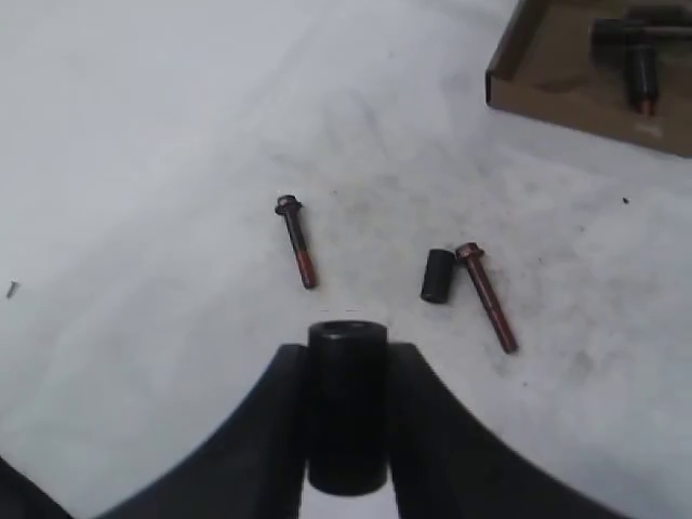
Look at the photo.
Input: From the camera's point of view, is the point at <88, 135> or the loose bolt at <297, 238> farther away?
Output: The point at <88, 135>, by depth.
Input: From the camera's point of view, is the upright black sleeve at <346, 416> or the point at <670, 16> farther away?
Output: The point at <670, 16>, by depth.
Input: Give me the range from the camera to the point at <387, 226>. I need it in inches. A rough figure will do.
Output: The depth is 15 in.
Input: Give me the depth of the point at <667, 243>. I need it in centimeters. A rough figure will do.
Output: It's roughly 34 cm from the lens.
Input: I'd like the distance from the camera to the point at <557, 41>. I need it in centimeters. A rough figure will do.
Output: 41 cm.
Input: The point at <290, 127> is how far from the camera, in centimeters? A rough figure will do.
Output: It's roughly 44 cm from the lens.
